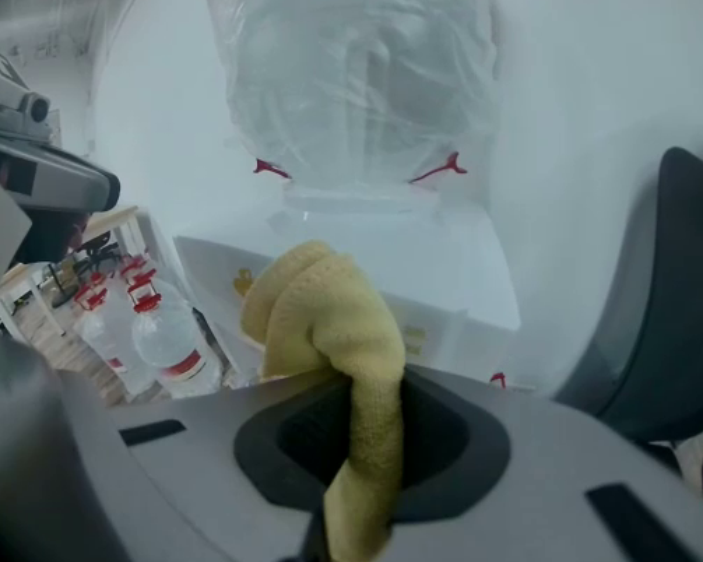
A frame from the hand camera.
<question>How much distance lies between the cloth at <334, 330> and pixel <192, 250>, point to point? (in centimeters) Just the number.</question>
<answer>14.7</answer>
<question>Report the depth value at pixel <505, 242>. (in centimeters) Just the number.</question>
<answer>28.0</answer>
<question>What's the camera depth reading for the cloth at <334, 330>? (in centimeters) Just the number.</question>
<answer>9.1</answer>
<question>Pixel <308, 151> closer than 21 cm to the lens?</question>
<answer>yes</answer>
